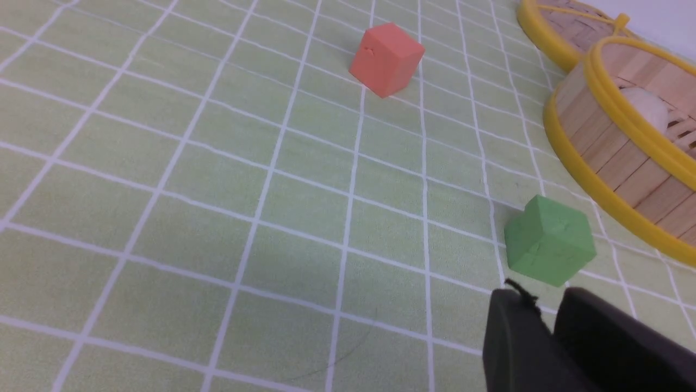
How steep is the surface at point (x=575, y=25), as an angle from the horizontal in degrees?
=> 17
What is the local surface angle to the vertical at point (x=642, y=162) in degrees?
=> 5
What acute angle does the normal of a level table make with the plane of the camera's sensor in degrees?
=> 42
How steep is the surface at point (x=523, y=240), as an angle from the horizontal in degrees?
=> 89
